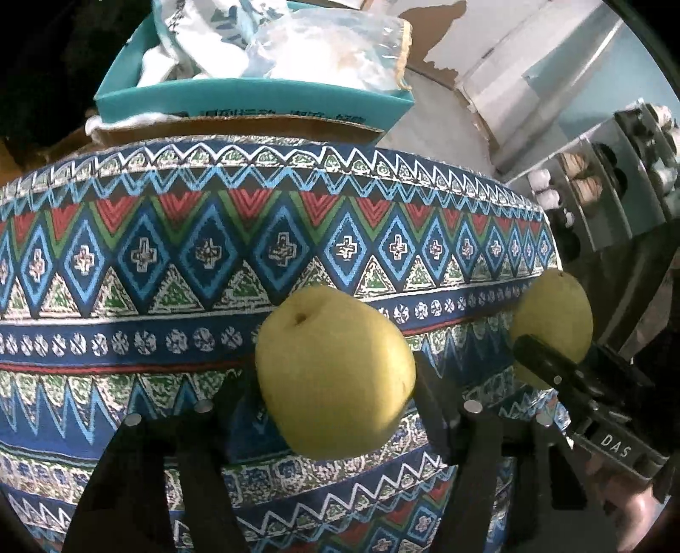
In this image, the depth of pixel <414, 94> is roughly 37 inches.
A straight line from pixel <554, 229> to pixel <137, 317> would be 42 inches long.
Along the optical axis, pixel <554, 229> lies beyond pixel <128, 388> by 23 inches.
